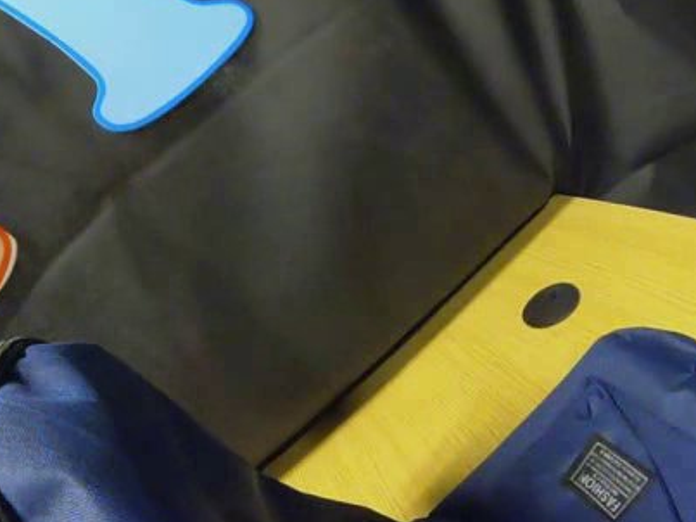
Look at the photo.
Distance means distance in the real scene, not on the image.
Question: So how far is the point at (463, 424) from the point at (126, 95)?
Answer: around 39.8 cm

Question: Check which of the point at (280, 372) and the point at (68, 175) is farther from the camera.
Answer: the point at (280, 372)

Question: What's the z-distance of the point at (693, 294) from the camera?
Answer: around 37.9 cm

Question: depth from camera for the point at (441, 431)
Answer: around 42.0 cm

